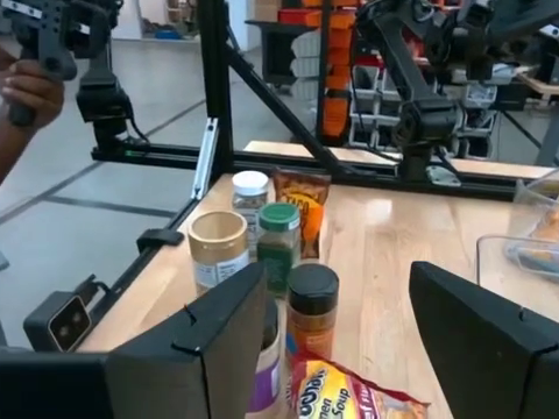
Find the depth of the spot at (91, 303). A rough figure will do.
0.4 m
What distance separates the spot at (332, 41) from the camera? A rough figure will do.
2.4 m
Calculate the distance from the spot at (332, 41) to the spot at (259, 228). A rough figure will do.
2.3 m
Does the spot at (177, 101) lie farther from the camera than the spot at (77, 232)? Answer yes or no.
yes
